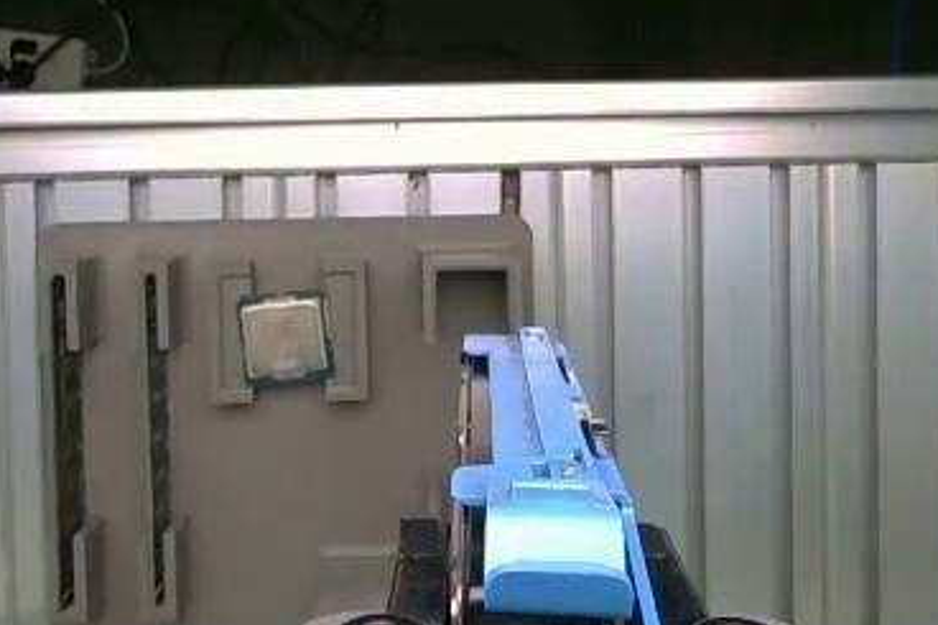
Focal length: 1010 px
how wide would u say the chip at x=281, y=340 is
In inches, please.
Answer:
Around 1.4 inches.
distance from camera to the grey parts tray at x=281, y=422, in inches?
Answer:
Around 16.8 inches.
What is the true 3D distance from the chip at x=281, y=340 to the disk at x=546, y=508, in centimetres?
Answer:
Around 29.7 centimetres.
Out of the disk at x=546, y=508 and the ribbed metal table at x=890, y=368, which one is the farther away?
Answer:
The ribbed metal table.
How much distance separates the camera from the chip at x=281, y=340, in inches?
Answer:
Around 16.3 inches.
